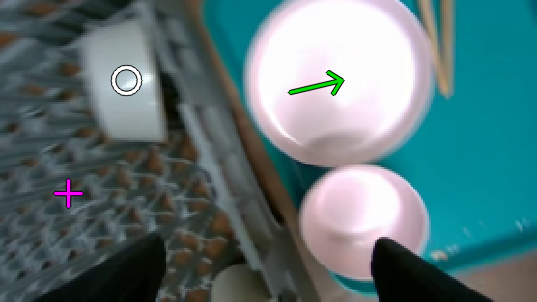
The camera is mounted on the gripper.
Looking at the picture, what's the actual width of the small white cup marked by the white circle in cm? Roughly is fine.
6cm
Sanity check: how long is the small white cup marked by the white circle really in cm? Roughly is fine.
10cm
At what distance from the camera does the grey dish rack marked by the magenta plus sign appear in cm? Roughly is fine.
37cm
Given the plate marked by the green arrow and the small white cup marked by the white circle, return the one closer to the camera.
the small white cup
